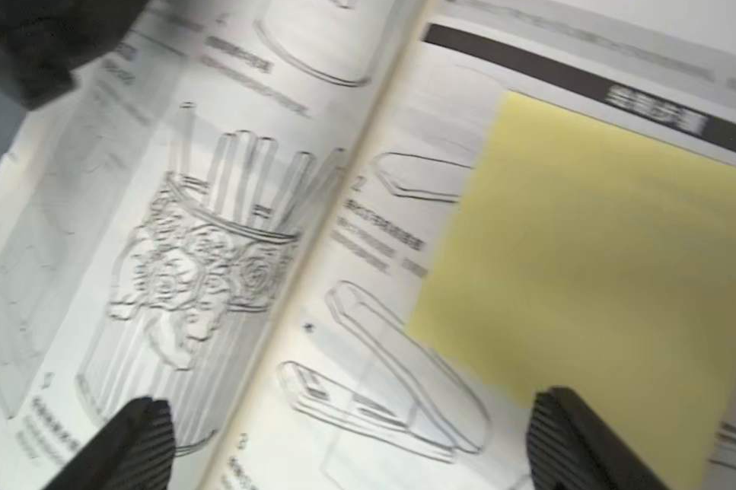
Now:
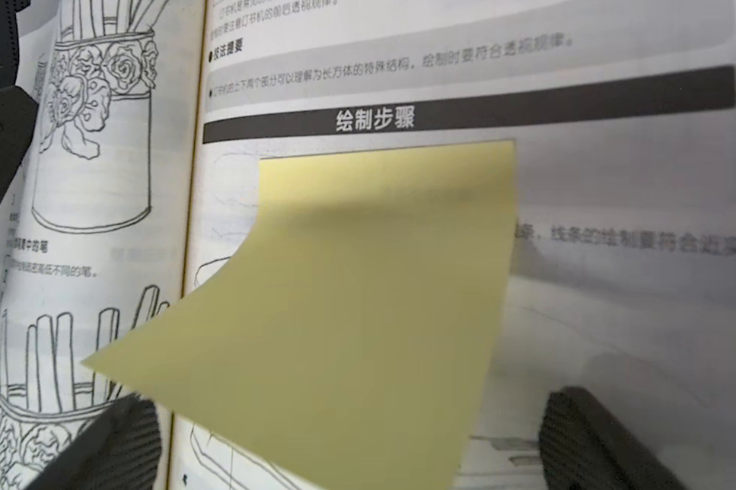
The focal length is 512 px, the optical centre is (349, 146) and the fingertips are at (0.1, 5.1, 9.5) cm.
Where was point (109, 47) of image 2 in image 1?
out of view
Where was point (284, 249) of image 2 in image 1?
[527, 182]
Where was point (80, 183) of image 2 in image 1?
[323, 26]
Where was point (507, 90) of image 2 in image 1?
out of view
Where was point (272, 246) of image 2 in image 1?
[508, 178]
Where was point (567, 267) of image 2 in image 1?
out of view
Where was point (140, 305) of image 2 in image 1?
[326, 161]
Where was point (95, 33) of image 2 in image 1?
out of view
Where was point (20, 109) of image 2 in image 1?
out of view
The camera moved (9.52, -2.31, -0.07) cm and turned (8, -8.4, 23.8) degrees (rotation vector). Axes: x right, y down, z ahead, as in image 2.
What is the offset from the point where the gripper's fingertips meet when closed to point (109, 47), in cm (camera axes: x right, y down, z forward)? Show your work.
Same point in image 1: out of view, so can't triangulate
Depth ≈ 17.7 cm
Right of the camera ≈ -8.3 cm
Down from the camera ≈ -3.2 cm
Offset = (right, down, depth) − fingertips = (-8.3, -3.2, 17.7) − (0.1, 5.1, 9.5) = (-8.4, -8.3, 8.2) cm
Between the fingers? no
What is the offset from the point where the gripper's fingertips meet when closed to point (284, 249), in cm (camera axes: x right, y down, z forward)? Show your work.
Same point in image 1: (527, 182)
Lens distortion: small
With the camera's turn undone = (527, 182) rotated by (-8, 8.4, -23.8) degrees = (631, 160)
Shift in x = 631 − 284 = 347 px
Pixels from centre = 631 − 349 = 282 px
Depth = (focal length × move right − pixels from centre × move ahead) ÷ shift = (512 × 9.52 − 282 × (-0.07)) ÷ 347 = (4874.24 − (-19.74)) ÷ 347 = 4893.98 ÷ 347 = 14.1 cm
Right of the camera ≈ -1.8 cm
Down from the camera ≈ 2.6 cm
Offset = (right, down, depth) − fingertips = (-1.8, 2.6, 14.1) − (0.1, 5.1, 9.5) = (-1.9, -2.5, 4.6) cm
Between the fingers? no
